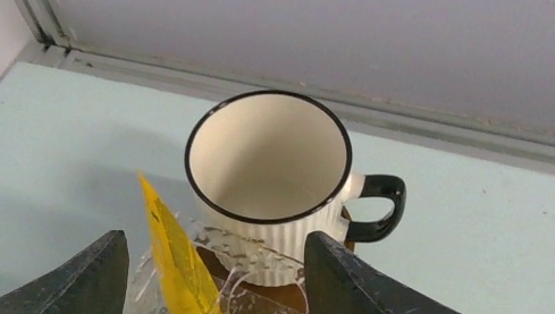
(1) Estimate depth: the yellow toothpaste tube seen at 183,265. (in centimeters) Tell me briefly.
Solution: Around 19.1 centimeters.
(2) Of the white black-rimmed mug seen at 270,169 and point 76,138, is the latter farther from the camera?
Solution: yes
(3) How far does point 241,14 lie from the point of view of this shot? (in centimeters) Tell me briefly.
Solution: About 46.9 centimeters from the camera.
(4) Which is at less depth: point 200,298 or point 238,112? Tell me briefly.
Solution: Point 200,298, I think.
(5) What's the z-distance of point 440,136 from the camera? (in centimeters) Tell me briefly.
Solution: 45.2 centimeters from the camera.
(6) I'd like the distance from the camera to point 279,252. (in centimeters) Tell me briefly.
Solution: Roughly 25.7 centimeters from the viewpoint.
(7) How far away from the viewer does point 65,170 sit? (in centimeters) Tell me briefly.
Solution: About 41.5 centimeters.
(8) How far is it from the yellow toothpaste tube seen at 183,265 over to the white black-rimmed mug seen at 270,169? (in centimeters) Tell me briefly.
Solution: Best guess: 13.7 centimeters.
